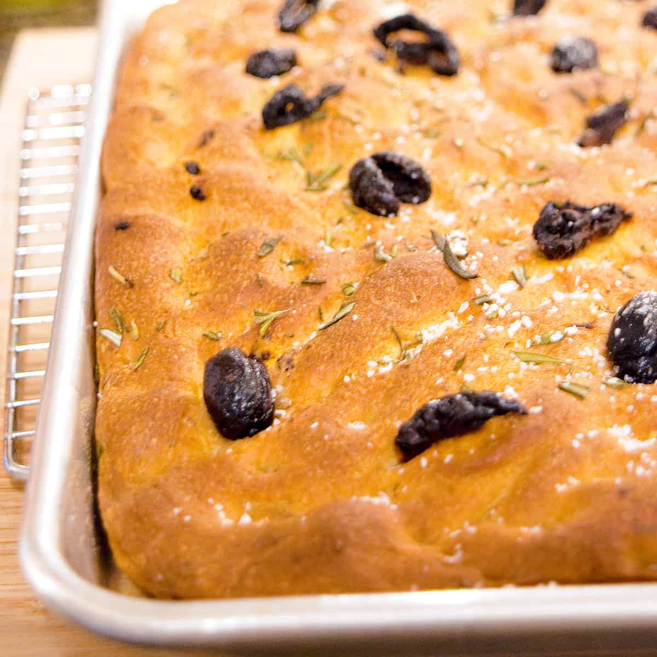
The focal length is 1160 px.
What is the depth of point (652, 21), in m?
0.384
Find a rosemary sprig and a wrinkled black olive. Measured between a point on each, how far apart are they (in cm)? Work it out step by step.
Rosemary sprig: at (537, 358), depth ≈ 27.3 cm
Wrinkled black olive: at (451, 418), depth ≈ 26.1 cm
Offset in the image plane ≈ 2.5 cm
Depth offset = 27.3 - 26.1 = 1.2 cm
Total distance = √(offset in the image plane² + depth offset²) = √(2.5² + 1.2²) = 2.8 cm
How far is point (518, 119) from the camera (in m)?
0.353
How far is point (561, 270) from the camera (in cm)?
29.8
